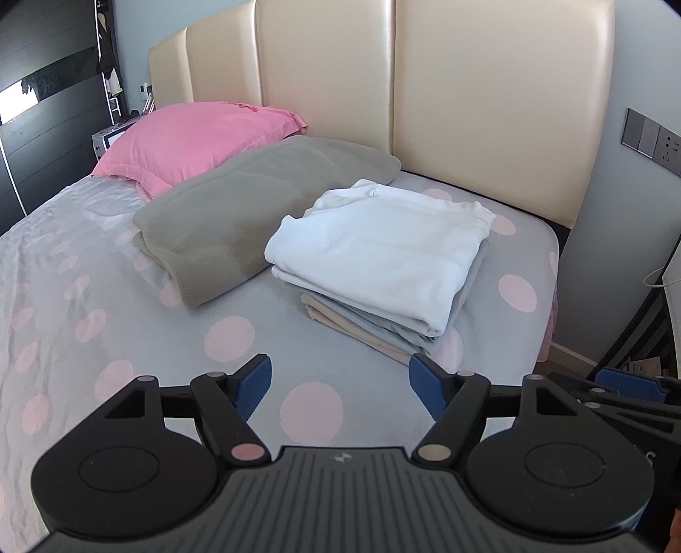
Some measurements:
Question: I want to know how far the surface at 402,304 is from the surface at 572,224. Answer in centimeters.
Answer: Close to 53.8 cm.

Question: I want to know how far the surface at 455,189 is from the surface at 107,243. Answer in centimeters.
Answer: Close to 82.9 cm.

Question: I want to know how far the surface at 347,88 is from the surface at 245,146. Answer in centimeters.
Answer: Close to 30.0 cm.

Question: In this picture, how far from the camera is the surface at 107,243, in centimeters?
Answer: Estimated at 59.9 cm.

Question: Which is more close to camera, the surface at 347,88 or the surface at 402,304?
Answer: The surface at 402,304, by the look of it.

